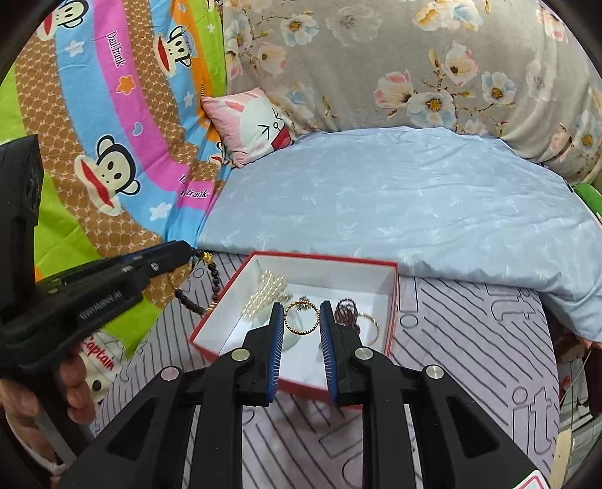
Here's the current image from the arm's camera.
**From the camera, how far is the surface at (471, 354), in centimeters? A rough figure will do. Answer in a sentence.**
Looking through the camera, the surface at (471, 354) is about 22cm away.

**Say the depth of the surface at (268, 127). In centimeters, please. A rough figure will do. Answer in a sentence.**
From the viewpoint of this photo, the surface at (268, 127) is 89cm away.

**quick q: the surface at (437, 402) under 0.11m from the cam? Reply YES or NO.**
YES

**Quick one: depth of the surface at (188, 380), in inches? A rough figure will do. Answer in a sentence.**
The z-distance from the camera to the surface at (188, 380) is 3in.

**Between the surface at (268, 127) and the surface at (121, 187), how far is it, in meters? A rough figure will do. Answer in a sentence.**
The straight-line distance between the surface at (121, 187) and the surface at (268, 127) is 0.66m.

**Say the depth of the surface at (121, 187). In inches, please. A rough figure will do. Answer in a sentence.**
The surface at (121, 187) appears at a camera distance of 17in.

